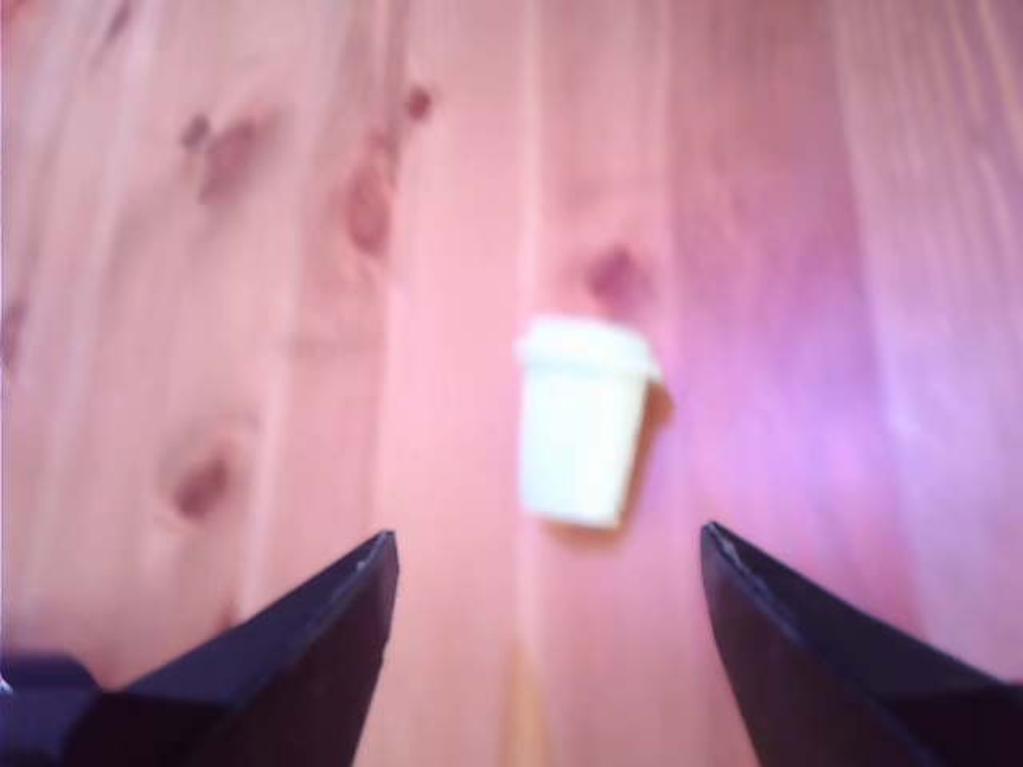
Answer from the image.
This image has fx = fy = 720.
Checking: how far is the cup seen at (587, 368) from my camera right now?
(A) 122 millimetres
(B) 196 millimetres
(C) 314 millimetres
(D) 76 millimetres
(B)

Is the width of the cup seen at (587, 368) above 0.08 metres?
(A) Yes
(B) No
(B)

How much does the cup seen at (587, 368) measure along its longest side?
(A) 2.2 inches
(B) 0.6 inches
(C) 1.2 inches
(A)

